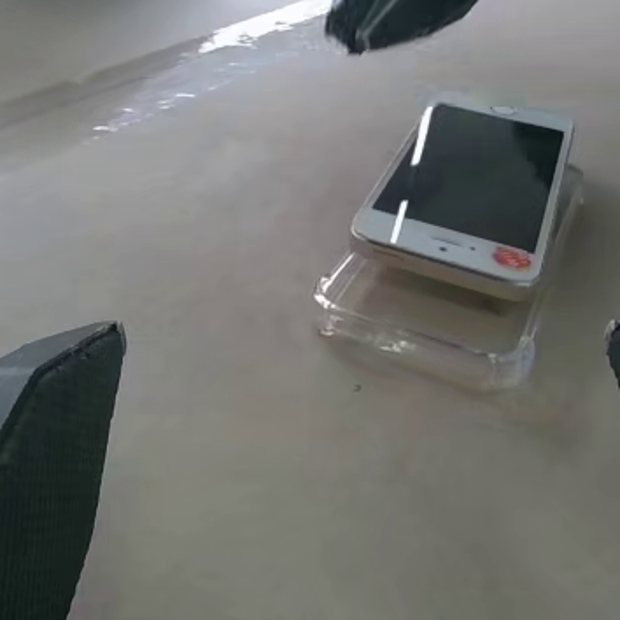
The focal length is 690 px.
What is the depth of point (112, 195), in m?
0.24
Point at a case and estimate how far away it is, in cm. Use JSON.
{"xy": [472, 338], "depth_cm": 19.6}
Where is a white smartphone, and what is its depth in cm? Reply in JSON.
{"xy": [461, 211], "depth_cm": 21.7}
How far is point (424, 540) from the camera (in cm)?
14.2
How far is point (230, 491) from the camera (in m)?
0.15
